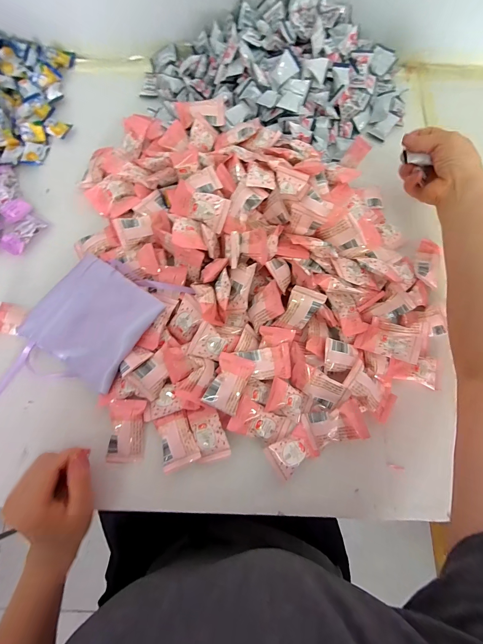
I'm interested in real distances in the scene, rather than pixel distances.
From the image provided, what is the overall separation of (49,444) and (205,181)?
1.207 feet

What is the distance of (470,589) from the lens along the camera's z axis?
0.592ft

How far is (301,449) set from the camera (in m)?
0.324

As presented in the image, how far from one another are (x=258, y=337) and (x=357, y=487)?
201 mm

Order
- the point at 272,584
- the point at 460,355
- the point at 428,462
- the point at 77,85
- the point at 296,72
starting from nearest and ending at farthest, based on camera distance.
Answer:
the point at 272,584
the point at 460,355
the point at 428,462
the point at 296,72
the point at 77,85

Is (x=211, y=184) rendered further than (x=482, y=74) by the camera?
No

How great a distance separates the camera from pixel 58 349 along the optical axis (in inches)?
14.53

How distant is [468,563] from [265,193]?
36.9 centimetres

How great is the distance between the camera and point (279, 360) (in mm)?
346

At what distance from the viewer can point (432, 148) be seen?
0.361 meters

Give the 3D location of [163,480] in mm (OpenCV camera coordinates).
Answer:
(-88, 179, 337)

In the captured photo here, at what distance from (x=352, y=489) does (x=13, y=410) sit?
40.6 cm

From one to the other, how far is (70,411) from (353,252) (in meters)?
0.398

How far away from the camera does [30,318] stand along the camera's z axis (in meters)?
0.372

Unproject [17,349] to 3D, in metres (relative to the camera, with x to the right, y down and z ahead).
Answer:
(-0.280, 0.035, 0.373)

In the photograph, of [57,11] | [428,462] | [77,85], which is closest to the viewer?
[428,462]

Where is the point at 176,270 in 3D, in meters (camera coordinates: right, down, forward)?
(-0.082, -0.065, 0.375)

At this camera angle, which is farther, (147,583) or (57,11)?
(57,11)

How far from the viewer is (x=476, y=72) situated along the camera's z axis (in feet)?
1.653

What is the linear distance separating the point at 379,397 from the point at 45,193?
53.7cm

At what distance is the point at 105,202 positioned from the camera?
42.5 cm

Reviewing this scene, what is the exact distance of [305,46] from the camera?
437 millimetres

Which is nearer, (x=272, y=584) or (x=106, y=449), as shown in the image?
(x=272, y=584)
